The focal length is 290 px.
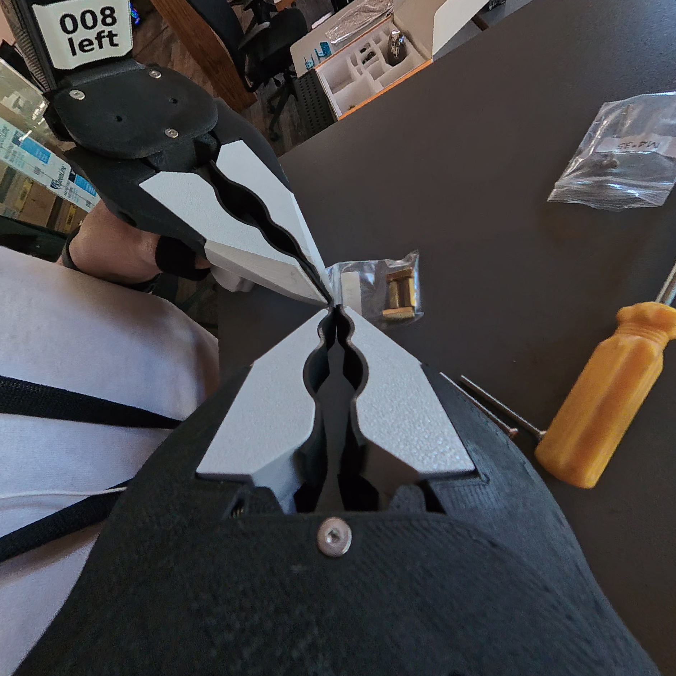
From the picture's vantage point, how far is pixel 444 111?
0.614 feet

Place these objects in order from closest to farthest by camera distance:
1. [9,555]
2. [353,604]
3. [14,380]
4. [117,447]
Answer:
1. [353,604]
2. [9,555]
3. [14,380]
4. [117,447]

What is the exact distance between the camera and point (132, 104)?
0.142 m

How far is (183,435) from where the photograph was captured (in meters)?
0.073

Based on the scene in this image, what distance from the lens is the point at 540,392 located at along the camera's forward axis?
0.117 m

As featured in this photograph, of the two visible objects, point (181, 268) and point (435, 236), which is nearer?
point (435, 236)

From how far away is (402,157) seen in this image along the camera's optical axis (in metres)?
0.189

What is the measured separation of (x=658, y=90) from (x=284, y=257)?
195 mm

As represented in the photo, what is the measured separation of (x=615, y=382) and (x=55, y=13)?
250 mm

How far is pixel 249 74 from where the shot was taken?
2.003m

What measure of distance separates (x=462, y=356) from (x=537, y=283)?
0.153ft

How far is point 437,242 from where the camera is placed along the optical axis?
158 millimetres

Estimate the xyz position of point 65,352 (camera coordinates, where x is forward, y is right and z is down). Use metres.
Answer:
(0.172, -0.160, 0.008)

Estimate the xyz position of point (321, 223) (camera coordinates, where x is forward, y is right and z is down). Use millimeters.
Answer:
(200, -11, -80)

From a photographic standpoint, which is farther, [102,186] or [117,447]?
[117,447]

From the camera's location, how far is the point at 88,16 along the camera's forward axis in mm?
121

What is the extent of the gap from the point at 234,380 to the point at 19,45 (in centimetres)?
19.3

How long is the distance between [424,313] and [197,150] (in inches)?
5.86

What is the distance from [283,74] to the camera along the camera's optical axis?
2205 mm

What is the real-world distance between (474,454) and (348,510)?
0.085m

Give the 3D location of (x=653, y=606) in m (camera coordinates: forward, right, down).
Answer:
(0.088, 0.095, 0.081)

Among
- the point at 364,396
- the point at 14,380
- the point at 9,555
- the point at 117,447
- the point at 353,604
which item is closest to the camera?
the point at 353,604

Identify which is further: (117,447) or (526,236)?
(117,447)
